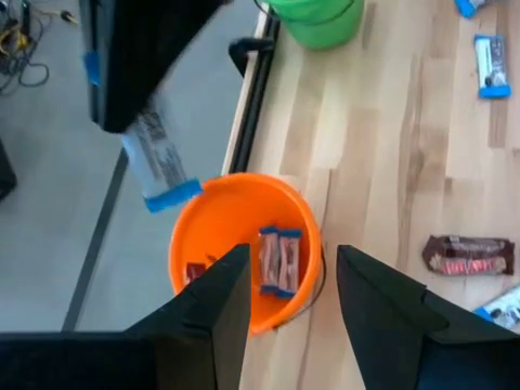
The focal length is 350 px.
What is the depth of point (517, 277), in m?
0.383
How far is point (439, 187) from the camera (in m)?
0.437
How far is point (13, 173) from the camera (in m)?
2.002
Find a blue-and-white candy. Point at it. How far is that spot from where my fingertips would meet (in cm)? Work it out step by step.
Where the fingertips would meet: pixel (295, 259), depth: about 11.0 cm
Blue-and-white candy: pixel (158, 163), depth: about 18.6 cm
Forward = object depth - fingertip depth = 18.6 - 11.0 = 7.6 cm
Right of the fingertips: about -6.5 cm
Down from the fingertips: about -3.8 cm
Distance = sqrt(forward^2 + right^2 + down^2) = sqrt(7.6^2 + (-6.5)^2 + (-3.8)^2) = 10.7 cm
